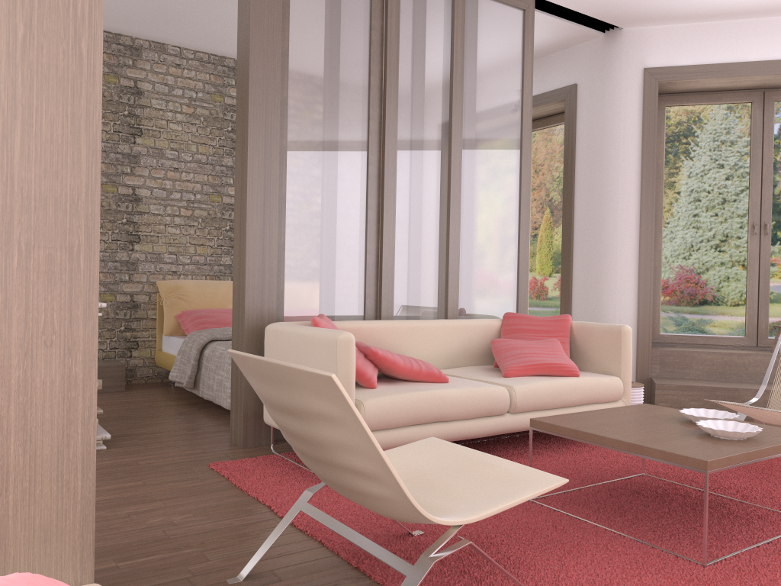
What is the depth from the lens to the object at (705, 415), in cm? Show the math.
Opposite edges: (682, 414), (738, 414)
Real size across the line of sight ≈ 25.0 cm
Size in pixels = 738 - 682 = 56 px
Focal length ≈ 680 px
Distance = focal length × real size / size in pixels = 680 × 25.0 / 56 = 303.6 cm
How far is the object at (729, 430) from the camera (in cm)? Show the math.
Opposite edges: (696, 424), (763, 429)
Real size across the line of sight ≈ 27.4 cm
Size in pixels = √((763 - 696)² + (429 - 424)²) = 67 px
Distance = focal length × real size / size in pixels = 680 × 27.4 / 67 = 278.1 cm
